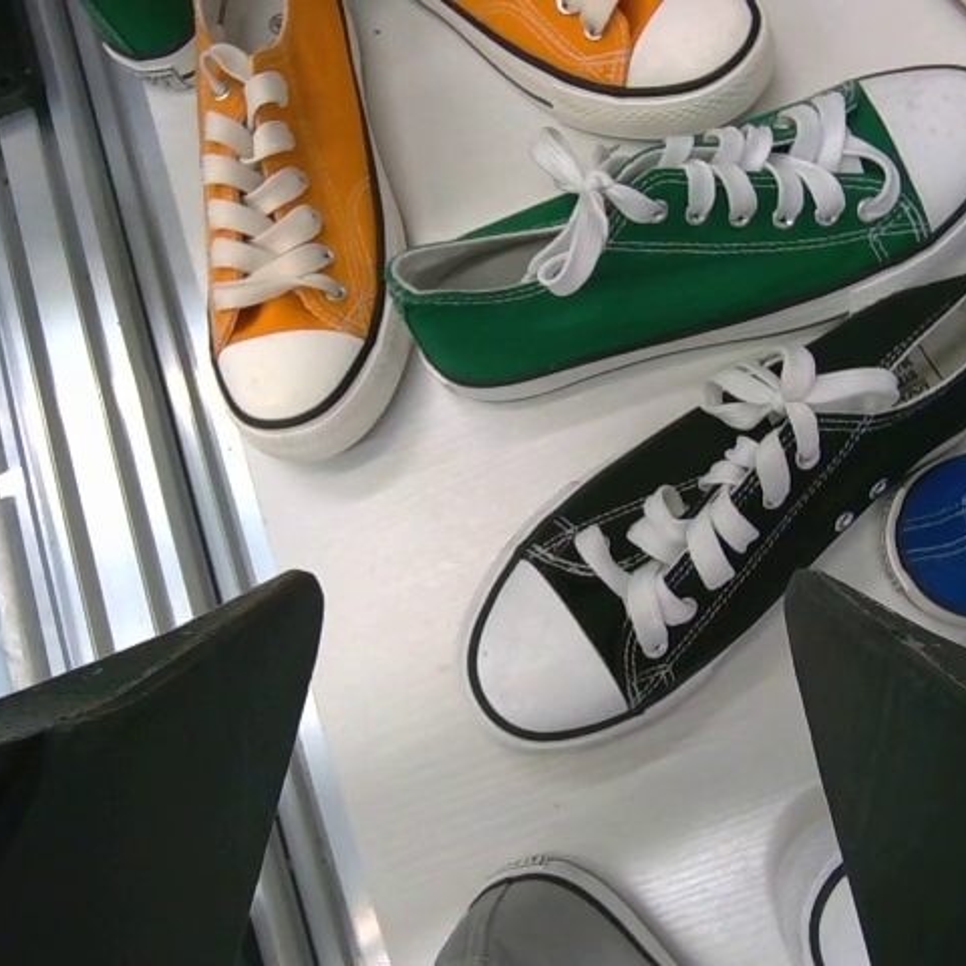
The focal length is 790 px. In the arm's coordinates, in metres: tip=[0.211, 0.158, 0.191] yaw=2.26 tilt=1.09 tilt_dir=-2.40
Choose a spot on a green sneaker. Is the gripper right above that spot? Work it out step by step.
Green sneaker: at (767, 226)
Where the gripper would land: (587, 628)
Offset right in the picture ≈ 0.069 m
Offset up in the picture ≈ 0.152 m
Picture right, in the arm's axes = (cos(yaw), sin(yaw)) = (cos(2.26), sin(2.26)) = (-0.636, 0.772)
Picture up, in the arm's axes = (-sin(yaw), cos(yaw)) = (-0.772, -0.636)
Move = offset right * picture right + offset up * picture up = 0.069 * (-0.636, 0.772) + 0.152 * (-0.772, -0.636) = (-0.161, -0.043) m
Goal = tip + move = (0.211, 0.158) + (-0.161, -0.043) = (0.050, 0.115) m
Distance to move = sqrt((-0.161)^2 + (-0.043)^2) = 0.167 m
Lined up (within 0.02 m)? 0.167 >= 0.02, so no
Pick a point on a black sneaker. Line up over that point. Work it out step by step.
Black sneaker: at (634, 584)
Where the gripper would land: (587, 628)
Offset right in the picture ≈ 0.017 m
Offset up in the picture ≈ 0.014 m
Picture right, in the arm's axes = (cos(yaw), sin(yaw)) = (cos(2.26), sin(2.26)) = (-0.636, 0.772)
Picture up, in the arm's axes = (-sin(yaw), cos(yaw)) = (-0.772, -0.636)
Move = offset right * picture right + offset up * picture up = 0.017 * (-0.636, 0.772) + 0.014 * (-0.772, -0.636) = (-0.022, 0.004) m
Goal = tip + move = (0.211, 0.158) + (-0.022, 0.004) = (0.189, 0.162) m
Distance to move = sqrt((-0.022)^2 + 0.004^2) = 0.022 m
Already lined up (within 0.02 m)? 0.022 >= 0.02, so no
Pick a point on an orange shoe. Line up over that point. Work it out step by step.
Orange shoe: at (312, 343)
Where the gripper would land: (587, 628)
Offset right in the picture ≈ -0.113 m
Offset up in the picture ≈ 0.113 m
Picture right, in the arm's axes = (cos(yaw), sin(yaw)) = (cos(2.26), sin(2.26)) = (-0.636, 0.772)
Picture up, in the arm's axes = (-sin(yaw), cos(yaw)) = (-0.772, -0.636)
Move = offset right * picture right + offset up * picture up = -0.113 * (-0.636, 0.772) + 0.113 * (-0.772, -0.636) = (-0.015, -0.159) m
Goal = tip + move = (0.211, 0.158) + (-0.015, -0.159) = (0.196, -0.001) m
Distance to move = sqrt((-0.015)^2 + (-0.159)^2) = 0.160 m
Already lined up (within 0.02 m)? 0.160 >= 0.02, so no
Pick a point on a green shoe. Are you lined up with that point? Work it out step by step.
Green shoe: at (147, 35)
Where the gripper would land: (587, 628)
Offset right in the picture ≈ -0.215 m
Offset up in the picture ≈ 0.280 m
Picture right, in the arm's axes = (cos(yaw), sin(yaw)) = (cos(2.26), sin(2.26)) = (-0.636, 0.772)
Picture up, in the arm's axes = (-sin(yaw), cos(yaw)) = (-0.772, -0.636)
Move = offset right * picture right + offset up * picture up = -0.215 * (-0.636, 0.772) + 0.280 * (-0.772, -0.636) = (-0.079, -0.344) m
Goal = tip + move = (0.211, 0.158) + (-0.079, -0.344) = (0.132, -0.186) m
Distance to move = sqrt((-0.079)^2 + (-0.344)^2) = 0.353 m
Lined up (within 0.02 m)? 0.353 >= 0.02, so no
